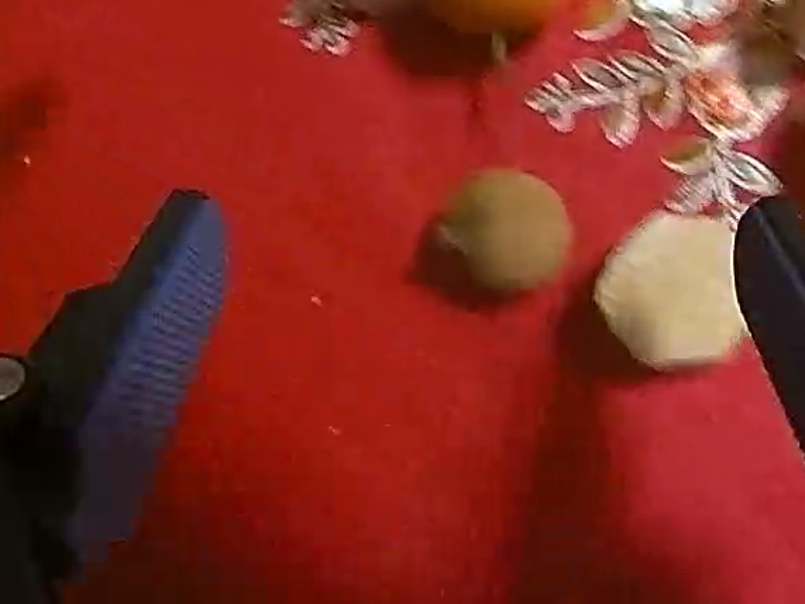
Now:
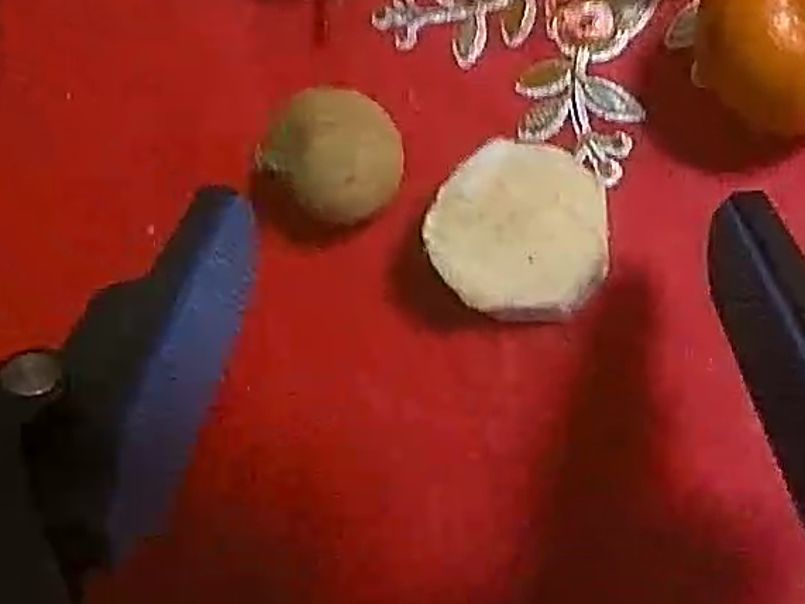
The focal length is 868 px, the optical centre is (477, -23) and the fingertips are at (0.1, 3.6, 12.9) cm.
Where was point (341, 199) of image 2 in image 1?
[514, 269]
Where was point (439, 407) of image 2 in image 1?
[604, 448]
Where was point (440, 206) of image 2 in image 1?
[609, 274]
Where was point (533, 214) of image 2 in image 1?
[693, 280]
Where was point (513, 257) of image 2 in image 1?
[676, 318]
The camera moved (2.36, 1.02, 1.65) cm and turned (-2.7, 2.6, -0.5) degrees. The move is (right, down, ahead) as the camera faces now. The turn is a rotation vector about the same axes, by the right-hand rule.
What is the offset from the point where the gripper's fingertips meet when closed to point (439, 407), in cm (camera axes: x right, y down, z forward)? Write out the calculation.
Same point in image 1: (604, 448)
Lens distortion: too large to triangulate
Estimated depth ~ 14.1 cm
Right of the camera ~ -0.7 cm
Down from the camera ~ 7.6 cm
Offset = (right, down, depth) - fingertips = (-0.7, 7.6, 14.1) - (0.1, 3.6, 12.9) = (-0.8, 4.0, 1.2) cm
Between the fingers? no
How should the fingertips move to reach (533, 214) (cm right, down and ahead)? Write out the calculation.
Same point in image 1: (693, 280)
Lens distortion: too large to triangulate
Estimated depth ~ 13.7 cm
Right of the camera = (x - centre x) * depth / focal length = (533 - 477) * 13.7 / 868 = 0.9 cm
Down from the camera = (y - centre y) * depth / focal length = (214 - (-23)) * 13.7 / 868 = 3.7 cm
Offset = (right, down, depth) - fingertips = (0.9, 3.7, 13.7) - (0.1, 3.6, 12.9) = (0.8, 0.1, 0.8) cm
Between the fingers? maybe
